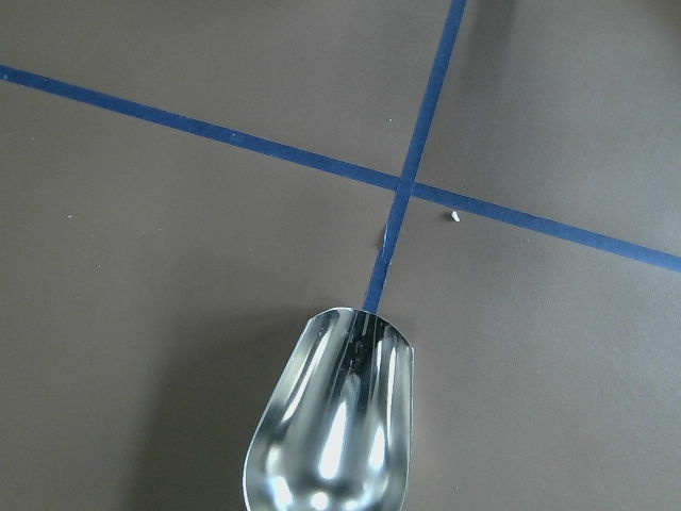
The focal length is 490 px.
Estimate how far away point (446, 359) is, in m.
0.332
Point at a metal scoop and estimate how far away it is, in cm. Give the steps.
Location: (330, 447)
Edges: (266, 408), (411, 411)
Span in pixels = √((411 - 266)² + (411 - 408)²) = 145 px
Actual span ≈ 9.3 cm
Depth = focal length × actual span / span in pixels = 490 × 9.3 / 145 = 31.4 cm
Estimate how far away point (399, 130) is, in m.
0.337
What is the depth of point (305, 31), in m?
0.340
